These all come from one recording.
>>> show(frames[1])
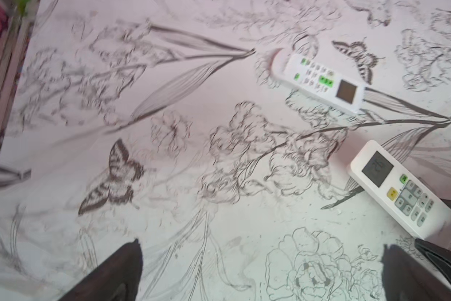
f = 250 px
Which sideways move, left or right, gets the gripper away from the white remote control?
left
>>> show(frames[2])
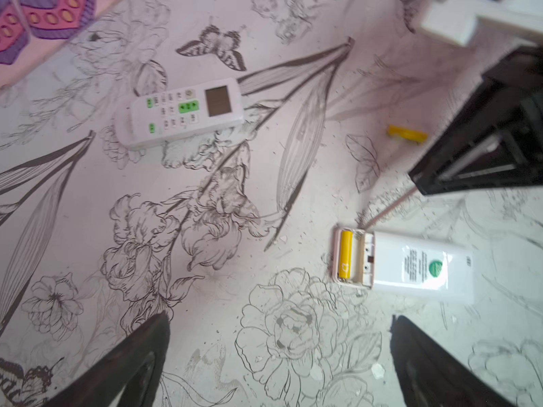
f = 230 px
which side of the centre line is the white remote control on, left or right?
left
